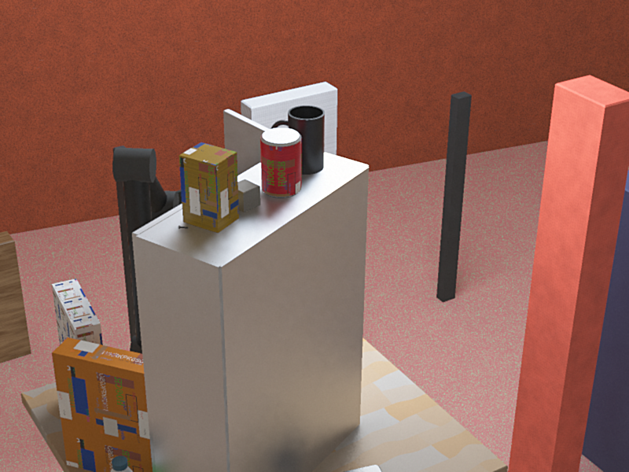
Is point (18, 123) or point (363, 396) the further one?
point (18, 123)

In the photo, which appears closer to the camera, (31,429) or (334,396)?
(334,396)

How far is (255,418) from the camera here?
201.2 cm

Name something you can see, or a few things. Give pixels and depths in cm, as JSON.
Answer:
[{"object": "box", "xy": [209, 186], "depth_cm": 183.6}, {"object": "block", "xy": [248, 195], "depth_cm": 193.1}]

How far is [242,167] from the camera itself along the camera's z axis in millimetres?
2357

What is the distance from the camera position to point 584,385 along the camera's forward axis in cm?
319.2

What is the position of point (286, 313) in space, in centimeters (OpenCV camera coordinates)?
(-5.1, 14.2, 199.9)

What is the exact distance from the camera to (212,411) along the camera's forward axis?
1.940 metres

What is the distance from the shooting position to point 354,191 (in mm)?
2084

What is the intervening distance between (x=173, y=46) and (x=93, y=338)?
278.0cm

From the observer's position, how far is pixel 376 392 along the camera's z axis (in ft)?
8.244

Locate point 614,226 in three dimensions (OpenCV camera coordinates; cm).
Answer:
(81.0, -2.7, 294.2)

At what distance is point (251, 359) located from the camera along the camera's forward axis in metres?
1.939

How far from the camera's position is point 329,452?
7.631ft

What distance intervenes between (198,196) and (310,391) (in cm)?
52.5

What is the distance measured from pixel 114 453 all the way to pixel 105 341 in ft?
6.604

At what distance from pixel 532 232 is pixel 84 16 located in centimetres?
219.4

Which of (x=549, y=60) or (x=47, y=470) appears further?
(x=549, y=60)
